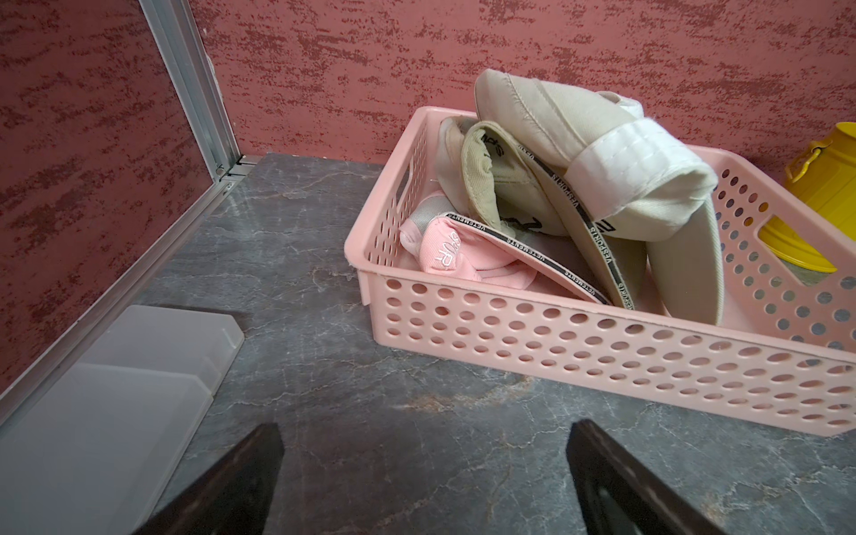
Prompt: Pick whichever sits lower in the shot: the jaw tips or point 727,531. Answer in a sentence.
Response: In the shot, point 727,531 appears lower than the jaw tips.

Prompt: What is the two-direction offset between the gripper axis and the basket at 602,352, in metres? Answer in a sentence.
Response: It's 0.107 m to the right and 0.037 m down.

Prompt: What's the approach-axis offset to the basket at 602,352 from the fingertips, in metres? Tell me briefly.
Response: 0.077 m in the pointing direction.

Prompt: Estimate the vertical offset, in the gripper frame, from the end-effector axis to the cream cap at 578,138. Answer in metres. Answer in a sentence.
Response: Move the gripper 0.073 m up.

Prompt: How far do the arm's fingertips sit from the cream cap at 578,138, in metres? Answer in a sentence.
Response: The cream cap at 578,138 is 0.144 m away.

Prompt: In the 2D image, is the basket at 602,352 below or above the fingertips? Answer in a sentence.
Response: The basket at 602,352 appears above the fingertips in the 2D image.

